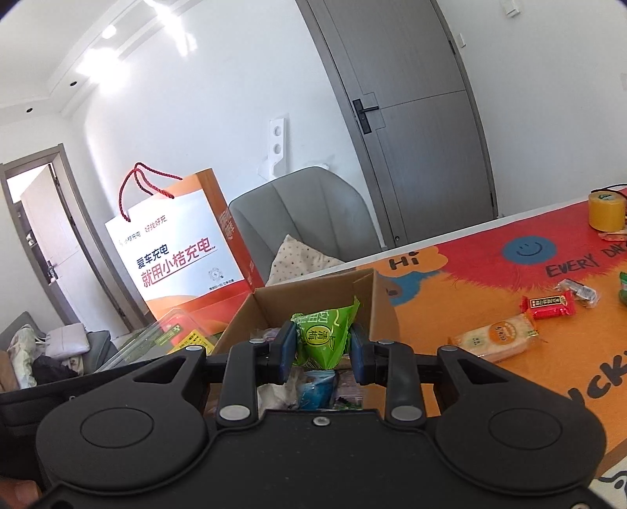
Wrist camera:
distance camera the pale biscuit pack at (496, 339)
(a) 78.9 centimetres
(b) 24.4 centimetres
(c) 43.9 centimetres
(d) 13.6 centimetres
b
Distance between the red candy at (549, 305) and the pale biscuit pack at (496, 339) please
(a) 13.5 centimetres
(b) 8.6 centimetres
b
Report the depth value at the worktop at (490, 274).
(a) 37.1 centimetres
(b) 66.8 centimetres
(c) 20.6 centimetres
a
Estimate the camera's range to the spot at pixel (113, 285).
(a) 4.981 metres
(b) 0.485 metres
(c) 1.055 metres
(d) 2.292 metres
d
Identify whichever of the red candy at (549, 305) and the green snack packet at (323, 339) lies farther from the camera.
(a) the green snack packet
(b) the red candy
b
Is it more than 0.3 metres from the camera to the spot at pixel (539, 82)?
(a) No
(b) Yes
b
